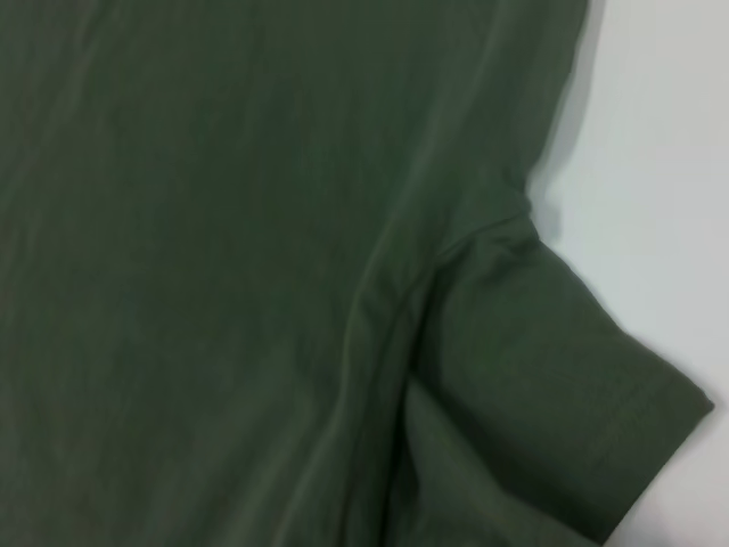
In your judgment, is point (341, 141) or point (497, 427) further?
point (341, 141)

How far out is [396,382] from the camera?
242 millimetres

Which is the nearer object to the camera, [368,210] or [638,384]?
[638,384]

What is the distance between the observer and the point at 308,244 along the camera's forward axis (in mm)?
281

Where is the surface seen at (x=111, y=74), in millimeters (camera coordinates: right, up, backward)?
(-135, 103, -360)

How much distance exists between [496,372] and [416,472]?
0.044 meters

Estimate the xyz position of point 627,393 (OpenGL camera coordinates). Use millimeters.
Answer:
(83, -39, -225)

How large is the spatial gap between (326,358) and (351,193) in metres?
0.073

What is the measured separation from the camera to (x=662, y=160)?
259 millimetres

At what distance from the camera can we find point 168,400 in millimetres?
265

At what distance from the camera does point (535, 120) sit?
0.903ft

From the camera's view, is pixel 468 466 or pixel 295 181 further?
pixel 295 181

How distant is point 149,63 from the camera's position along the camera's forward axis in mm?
355

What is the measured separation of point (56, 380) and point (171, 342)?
0.052 metres

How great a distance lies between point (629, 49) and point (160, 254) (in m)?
0.214

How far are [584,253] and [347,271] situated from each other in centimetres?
8.9

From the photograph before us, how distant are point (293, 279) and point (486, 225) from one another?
3.11 inches

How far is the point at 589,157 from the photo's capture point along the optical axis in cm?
26.8

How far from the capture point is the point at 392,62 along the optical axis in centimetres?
31.3

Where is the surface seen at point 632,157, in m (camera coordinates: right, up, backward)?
(0.099, 0.044, -0.263)

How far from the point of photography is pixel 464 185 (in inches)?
10.63
